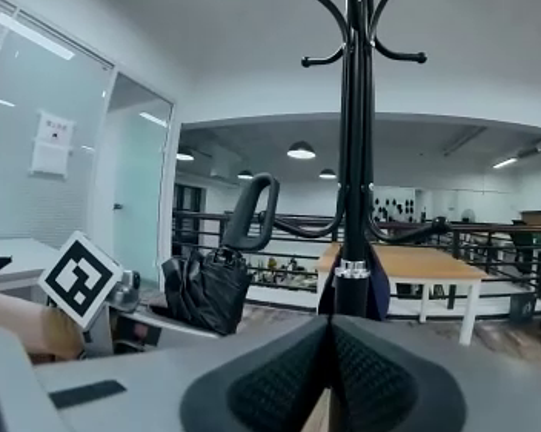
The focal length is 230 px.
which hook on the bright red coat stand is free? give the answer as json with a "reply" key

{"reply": "the coat stand isn't red, it's black, and the upper hooks in view look free"}

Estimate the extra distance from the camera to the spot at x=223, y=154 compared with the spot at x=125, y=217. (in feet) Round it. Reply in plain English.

5 feet behind.

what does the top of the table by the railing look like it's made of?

light wood

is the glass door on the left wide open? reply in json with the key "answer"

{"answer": "no"}

